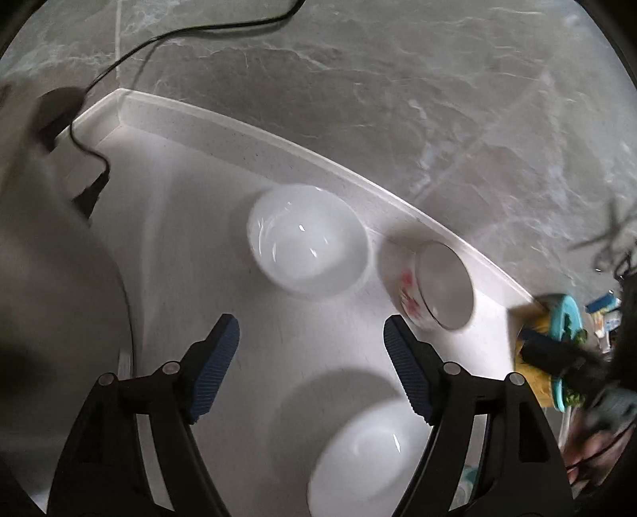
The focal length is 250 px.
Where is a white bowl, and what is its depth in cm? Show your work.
Location: (308, 245)
Edge pixels: (292, 183), (325, 296)
Apparent size = sqrt((325 - 292)^2 + (296 - 183)^2) = 118 px
Real size: about 12.5 cm
Distance from the camera = focal length * real size / apparent size = 250 * 12.5 / 118 = 26.5 cm
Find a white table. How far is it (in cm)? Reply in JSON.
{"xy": [207, 167], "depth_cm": 30.9}
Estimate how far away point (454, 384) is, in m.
0.064
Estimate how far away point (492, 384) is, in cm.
6.5
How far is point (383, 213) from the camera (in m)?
0.349
